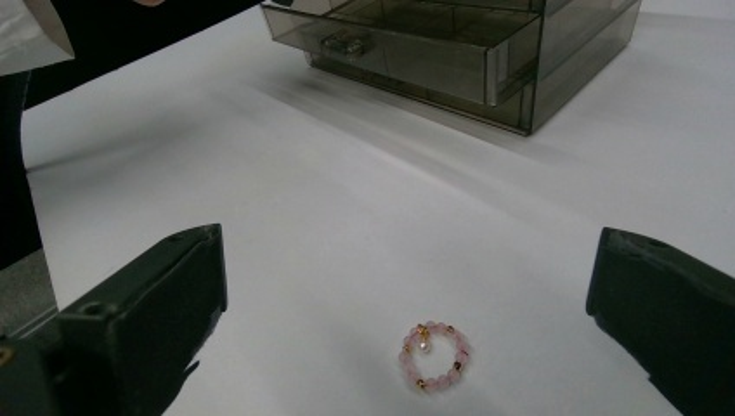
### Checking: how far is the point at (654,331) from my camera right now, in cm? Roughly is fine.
7 cm

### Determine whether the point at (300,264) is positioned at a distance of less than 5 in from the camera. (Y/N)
N

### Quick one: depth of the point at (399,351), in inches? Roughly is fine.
6 in

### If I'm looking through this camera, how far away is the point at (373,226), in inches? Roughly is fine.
8 in

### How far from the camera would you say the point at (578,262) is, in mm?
162 mm

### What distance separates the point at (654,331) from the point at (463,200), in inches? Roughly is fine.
5 in

